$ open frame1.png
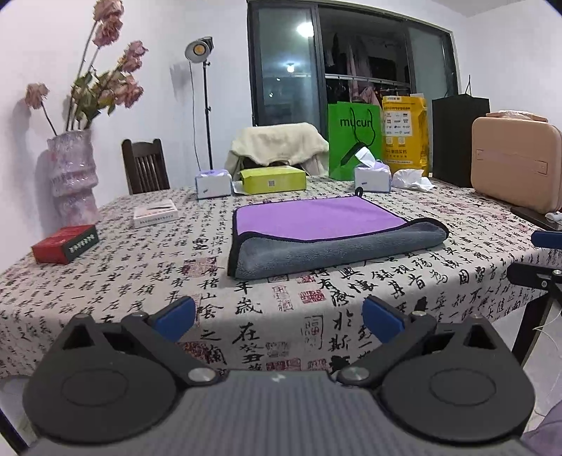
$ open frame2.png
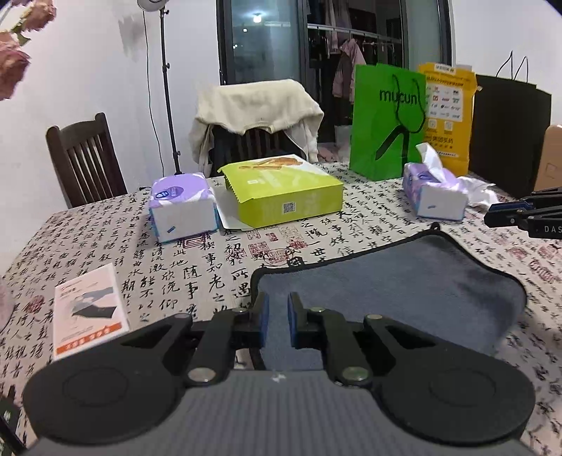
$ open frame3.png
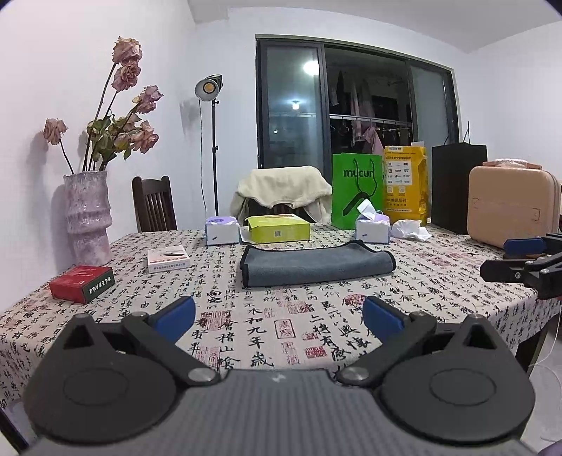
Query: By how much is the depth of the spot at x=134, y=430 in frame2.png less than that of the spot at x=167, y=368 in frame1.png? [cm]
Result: 2.6cm
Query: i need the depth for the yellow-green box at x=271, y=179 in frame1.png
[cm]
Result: 70.4cm
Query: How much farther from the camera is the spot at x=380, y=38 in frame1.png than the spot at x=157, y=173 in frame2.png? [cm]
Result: 126.2cm
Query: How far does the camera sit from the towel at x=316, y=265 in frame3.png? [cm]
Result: 47.1cm
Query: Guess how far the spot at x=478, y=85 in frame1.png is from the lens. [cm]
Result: 212.6cm
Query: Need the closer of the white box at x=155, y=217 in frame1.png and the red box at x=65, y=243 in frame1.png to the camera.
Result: The red box
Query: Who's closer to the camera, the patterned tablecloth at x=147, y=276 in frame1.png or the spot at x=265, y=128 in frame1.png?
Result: The patterned tablecloth at x=147, y=276 in frame1.png
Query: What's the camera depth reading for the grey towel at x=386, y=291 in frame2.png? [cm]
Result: 26.0cm
